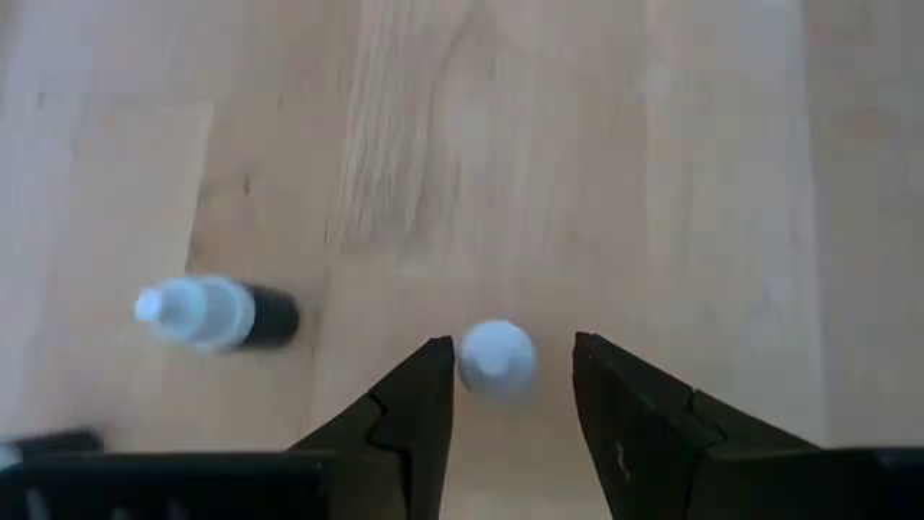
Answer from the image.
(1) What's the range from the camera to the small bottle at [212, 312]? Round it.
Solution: 11 cm
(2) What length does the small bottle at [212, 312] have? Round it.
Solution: 4 cm
